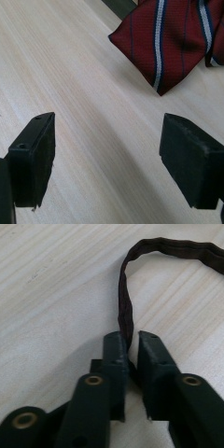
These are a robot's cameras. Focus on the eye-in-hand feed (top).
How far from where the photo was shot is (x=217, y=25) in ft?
0.504

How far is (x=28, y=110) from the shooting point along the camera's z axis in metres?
0.162

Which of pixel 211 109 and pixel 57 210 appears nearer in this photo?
pixel 57 210

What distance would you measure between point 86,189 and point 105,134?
42mm

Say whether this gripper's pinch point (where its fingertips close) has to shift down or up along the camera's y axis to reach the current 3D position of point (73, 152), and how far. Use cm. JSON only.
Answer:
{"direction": "down", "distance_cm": 2.5}

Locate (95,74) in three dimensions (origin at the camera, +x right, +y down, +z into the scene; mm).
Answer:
(-14, -32, 171)

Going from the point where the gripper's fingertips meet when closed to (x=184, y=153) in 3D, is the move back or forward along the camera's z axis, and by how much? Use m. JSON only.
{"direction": "back", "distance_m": 0.029}

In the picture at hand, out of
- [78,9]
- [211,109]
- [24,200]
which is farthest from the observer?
[78,9]

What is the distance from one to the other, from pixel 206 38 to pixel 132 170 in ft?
0.356

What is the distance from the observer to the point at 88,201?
5.63 inches

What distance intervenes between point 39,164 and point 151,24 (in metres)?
0.123

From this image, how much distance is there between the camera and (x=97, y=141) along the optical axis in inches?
6.11

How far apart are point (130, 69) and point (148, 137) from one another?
0.190 feet

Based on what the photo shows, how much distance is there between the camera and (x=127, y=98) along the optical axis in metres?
0.164

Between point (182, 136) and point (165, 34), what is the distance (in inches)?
3.61

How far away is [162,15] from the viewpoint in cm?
14.5

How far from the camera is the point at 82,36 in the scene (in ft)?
0.594

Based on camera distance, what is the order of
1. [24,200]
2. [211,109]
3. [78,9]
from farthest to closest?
[78,9], [211,109], [24,200]

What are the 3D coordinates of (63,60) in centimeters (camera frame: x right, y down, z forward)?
(-4.2, -4.6, 17.5)

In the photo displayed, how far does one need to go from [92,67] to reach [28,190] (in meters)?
0.125

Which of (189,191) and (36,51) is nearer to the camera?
(189,191)

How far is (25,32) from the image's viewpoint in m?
0.184

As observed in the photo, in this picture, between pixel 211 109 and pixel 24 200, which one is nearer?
pixel 24 200

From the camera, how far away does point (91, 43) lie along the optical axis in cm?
17.9

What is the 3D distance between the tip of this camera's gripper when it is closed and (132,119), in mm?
51

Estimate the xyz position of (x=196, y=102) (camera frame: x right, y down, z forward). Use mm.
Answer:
(64, -8, 163)

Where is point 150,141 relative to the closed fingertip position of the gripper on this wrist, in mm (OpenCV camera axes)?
(33, 15, 42)
